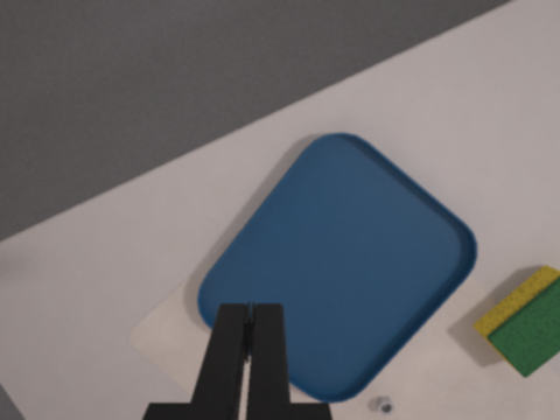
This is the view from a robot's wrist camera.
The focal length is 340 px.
The z-distance from the camera to the nut at (386, 408) is 36.7 cm.
Straight-line distance, the tray at (343, 264) to the sponge at (538, 320): 18.7 cm.
The distance between the lens and the tray at (343, 264) is 33.3 cm.
Of the spot at pixel (427, 259) and the spot at pixel (126, 4), the camera is farther from the spot at pixel (126, 4).
The distance from the camera to the sponge at (538, 320) is 32.7 cm.
